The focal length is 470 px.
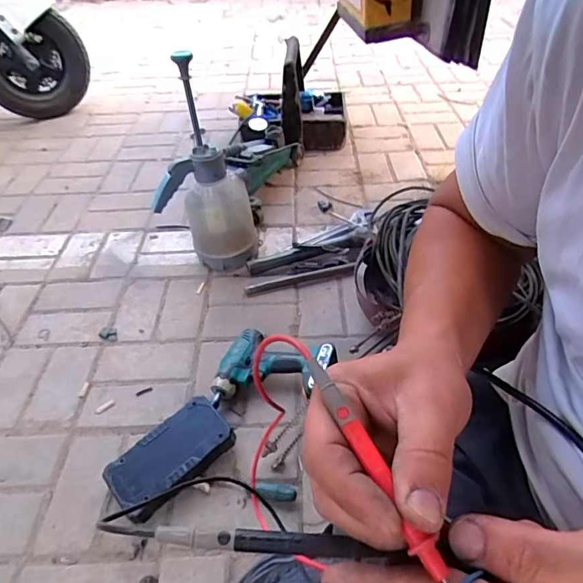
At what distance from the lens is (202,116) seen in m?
1.694

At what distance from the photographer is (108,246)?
46.50 inches

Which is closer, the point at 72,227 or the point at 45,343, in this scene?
the point at 45,343

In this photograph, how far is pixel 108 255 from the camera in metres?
1.150

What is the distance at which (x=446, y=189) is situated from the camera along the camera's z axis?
424 mm

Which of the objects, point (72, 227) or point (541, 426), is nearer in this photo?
point (541, 426)

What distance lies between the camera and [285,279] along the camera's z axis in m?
1.054

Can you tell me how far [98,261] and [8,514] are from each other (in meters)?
0.593

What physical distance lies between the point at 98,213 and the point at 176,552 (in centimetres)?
92.3

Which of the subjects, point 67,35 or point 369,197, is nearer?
point 369,197

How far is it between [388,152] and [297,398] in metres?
0.957

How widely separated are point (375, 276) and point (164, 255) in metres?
0.528

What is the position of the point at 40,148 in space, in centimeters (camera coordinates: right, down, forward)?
(-83.5, -47.6, 155.1)

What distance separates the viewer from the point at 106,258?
1.143 metres

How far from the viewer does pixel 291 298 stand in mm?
1027

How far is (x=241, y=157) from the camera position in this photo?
1213 millimetres

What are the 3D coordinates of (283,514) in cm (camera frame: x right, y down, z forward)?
(-1.3, 33.5, 70.1)

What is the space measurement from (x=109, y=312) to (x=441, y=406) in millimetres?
928

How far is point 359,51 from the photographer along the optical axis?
213.8 centimetres

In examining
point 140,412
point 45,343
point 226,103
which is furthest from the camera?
point 226,103

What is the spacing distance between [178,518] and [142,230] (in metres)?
0.759

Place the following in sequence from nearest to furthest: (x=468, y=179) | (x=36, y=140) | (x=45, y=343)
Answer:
(x=468, y=179) < (x=45, y=343) < (x=36, y=140)

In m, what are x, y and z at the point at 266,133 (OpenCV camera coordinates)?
(-0.074, -0.470, 1.384)
